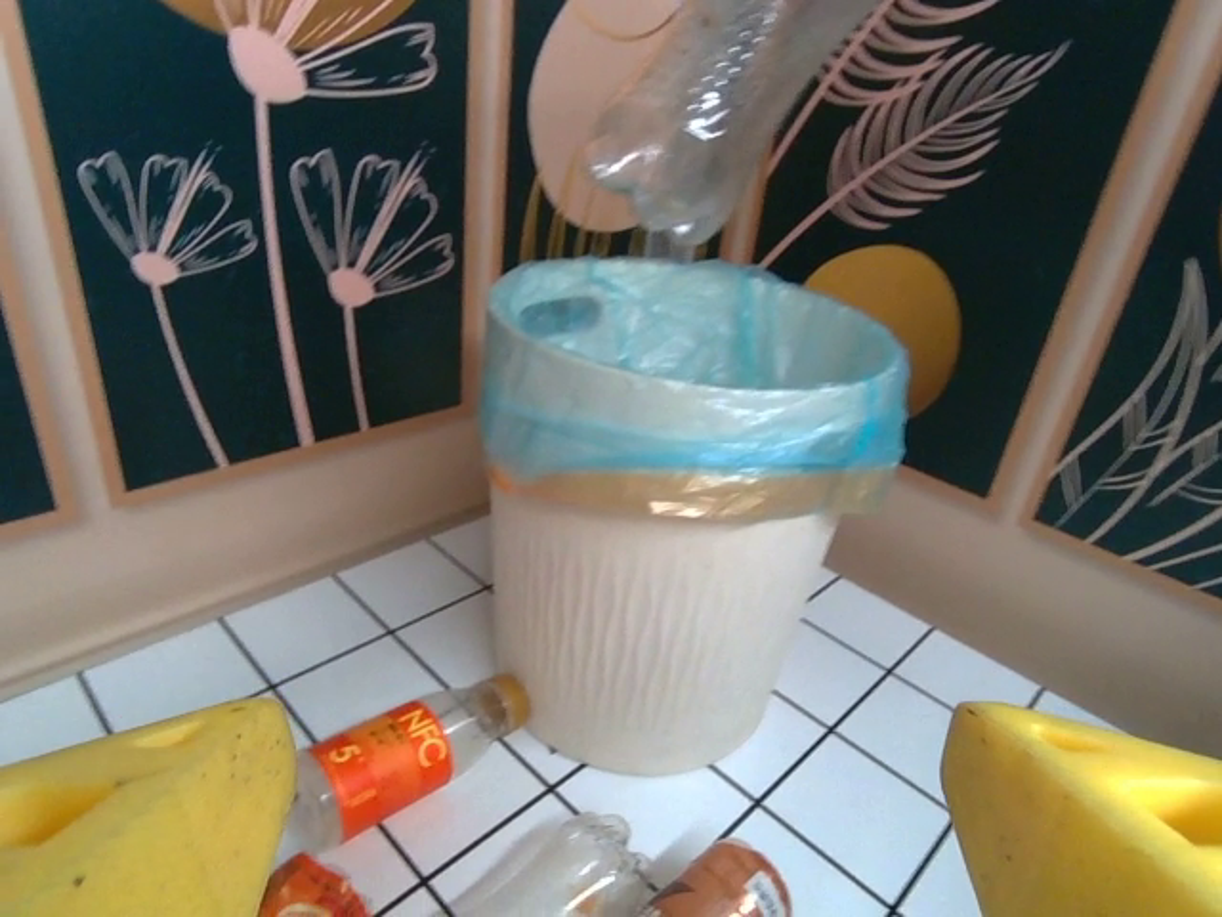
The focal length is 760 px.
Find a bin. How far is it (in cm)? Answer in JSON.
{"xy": [684, 419], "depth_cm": 37.1}
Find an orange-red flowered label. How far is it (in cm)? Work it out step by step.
Position in the image: (392, 759)
Edge pixels: (335, 790), (444, 736)
Size in pixels = sqrt((444 - 335)^2 + (790 - 736)^2) = 122 px
True size ≈ 7.1 cm
Depth = focal length * true size / size in pixels = 760 * 7.1 / 122 = 44.2 cm
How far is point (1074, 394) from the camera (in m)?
0.638
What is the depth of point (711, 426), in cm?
37.0
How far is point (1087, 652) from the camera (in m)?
0.676
